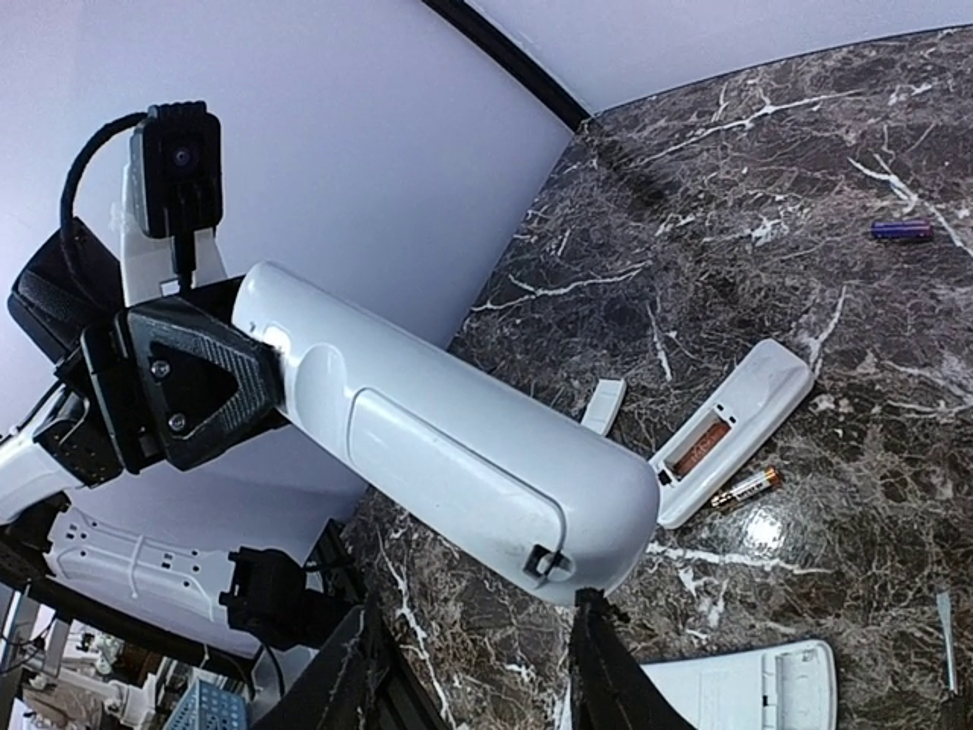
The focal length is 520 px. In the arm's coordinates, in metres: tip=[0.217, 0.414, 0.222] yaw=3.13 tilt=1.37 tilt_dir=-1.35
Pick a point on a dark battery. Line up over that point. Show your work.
Dark battery: pixel (884, 228)
Going straight down, the gripper lands at: (784, 682)
Offset right in the picture ≈ 0.173 m
Offset up in the picture ≈ 0.215 m
Picture right, in the arm's axes = (cos(yaw), sin(yaw)) = (cos(3.13), sin(3.13)) = (-1.000, 0.012)
Picture up, in the arm's axes = (-sin(yaw), cos(yaw)) = (-0.012, -1.000)
Move = offset right × picture right + offset up × picture up = 0.173 × (-1.000, 0.012) + 0.215 × (-0.012, -1.000) = (-0.176, -0.213) m
Target = tip + move = (0.217, 0.414) + (-0.176, -0.213) = (0.041, 0.201) m
Length of the move = √((-0.176)² + (-0.213)²) = 0.276 m
Lined up before the move (within 0.02 m)? 0.276 ≥ 0.02, so no
